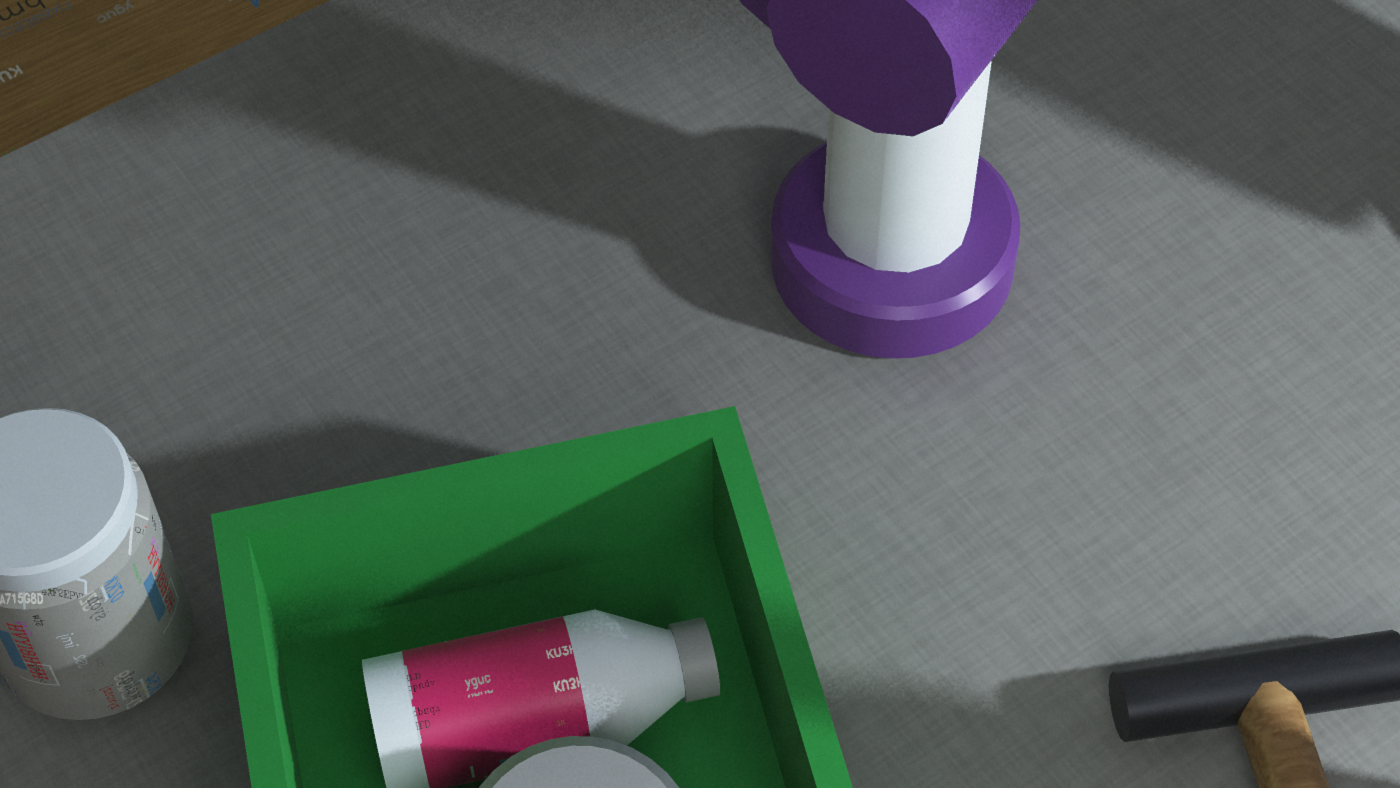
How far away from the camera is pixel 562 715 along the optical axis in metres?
0.858

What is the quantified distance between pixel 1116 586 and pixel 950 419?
0.101 metres

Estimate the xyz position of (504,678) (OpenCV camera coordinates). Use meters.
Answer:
(-0.071, 0.103, 0.857)

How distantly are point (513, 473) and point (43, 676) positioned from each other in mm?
189

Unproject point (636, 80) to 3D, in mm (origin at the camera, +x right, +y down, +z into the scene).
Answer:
(-29, -145, 1097)

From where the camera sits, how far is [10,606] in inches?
32.84

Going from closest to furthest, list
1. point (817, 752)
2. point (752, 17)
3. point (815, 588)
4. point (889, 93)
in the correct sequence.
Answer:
point (817, 752) → point (889, 93) → point (815, 588) → point (752, 17)

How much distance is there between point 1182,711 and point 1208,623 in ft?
0.190

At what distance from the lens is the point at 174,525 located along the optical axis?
96.0cm

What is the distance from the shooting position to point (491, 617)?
36.67 inches

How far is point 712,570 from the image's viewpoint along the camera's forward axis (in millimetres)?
943

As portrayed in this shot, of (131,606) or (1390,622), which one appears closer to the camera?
(131,606)

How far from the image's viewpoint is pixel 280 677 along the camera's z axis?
2.922ft

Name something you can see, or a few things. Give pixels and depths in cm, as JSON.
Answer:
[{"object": "bottle", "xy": [529, 692], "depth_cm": 85.6}]

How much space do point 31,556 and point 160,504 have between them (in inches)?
5.67

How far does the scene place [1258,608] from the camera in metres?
0.934

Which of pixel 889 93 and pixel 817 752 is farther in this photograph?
pixel 889 93

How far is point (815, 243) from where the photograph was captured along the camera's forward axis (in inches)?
39.24
